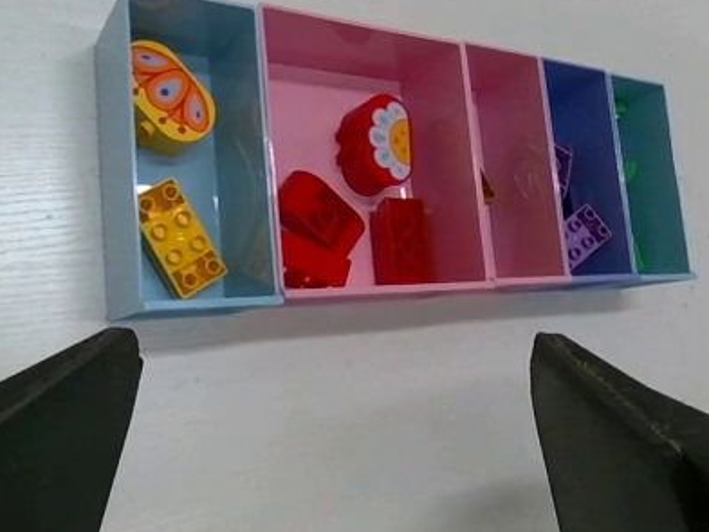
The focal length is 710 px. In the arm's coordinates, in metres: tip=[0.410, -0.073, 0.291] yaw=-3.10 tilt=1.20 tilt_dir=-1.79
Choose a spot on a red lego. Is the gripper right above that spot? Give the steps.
Red lego: at (399, 229)
Where the gripper would land: (64, 403)
Error right in the image ≈ 0.199 m
Error up in the image ≈ 0.122 m
Image right, in the arm's axes = (cos(yaw), sin(yaw)) = (cos(-3.10), sin(-3.10)) = (-0.999, -0.042)
Image up, in the arm's axes = (-sin(yaw), cos(yaw)) = (0.042, -0.999)
Move = error right × image right + error up × image up = 0.199 × (-0.999, -0.042) + 0.122 × (0.042, -0.999) = (-0.194, -0.130) m
Target = tip + move = (0.410, -0.073) + (-0.194, -0.130) = (0.216, -0.203) m
Distance to move = √((-0.194)² + (-0.130)²) = 0.234 m
Lined up (within 0.02 m)? 0.234 ≥ 0.02, so no
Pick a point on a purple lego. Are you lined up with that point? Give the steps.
Purple lego: at (589, 233)
Where the gripper would land: (64, 403)
Error right in the image ≈ 0.357 m
Error up in the image ≈ 0.136 m
Image right, in the arm's axes = (cos(yaw), sin(yaw)) = (cos(-3.10), sin(-3.10)) = (-0.999, -0.042)
Image up, in the arm's axes = (-sin(yaw), cos(yaw)) = (0.042, -0.999)
Move = error right × image right + error up × image up = 0.357 × (-0.999, -0.042) + 0.136 × (0.042, -0.999) = (-0.351, -0.151) m
Target = tip + move = (0.410, -0.073) + (-0.351, -0.151) = (0.059, -0.224) m
Distance to move = √((-0.351)² + (-0.151)²) = 0.382 m
Lined up (within 0.02 m)? 0.382 ≥ 0.02, so no
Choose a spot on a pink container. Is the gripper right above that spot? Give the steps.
Pink container: at (327, 64)
Where the gripper would land: (64, 403)
Error right in the image ≈ 0.144 m
Error up in the image ≈ 0.232 m
Image right, in the arm's axes = (cos(yaw), sin(yaw)) = (cos(-3.10), sin(-3.10)) = (-0.999, -0.042)
Image up, in the arm's axes = (-sin(yaw), cos(yaw)) = (0.042, -0.999)
Move = error right × image right + error up × image up = 0.144 × (-0.999, -0.042) + 0.232 × (0.042, -0.999) = (-0.134, -0.238) m
Target = tip + move = (0.410, -0.073) + (-0.134, -0.238) = (0.276, -0.311) m
Distance to move = √((-0.134)² + (-0.238)²) = 0.273 m
Lined up (within 0.02 m)? 0.273 ≥ 0.02, so no
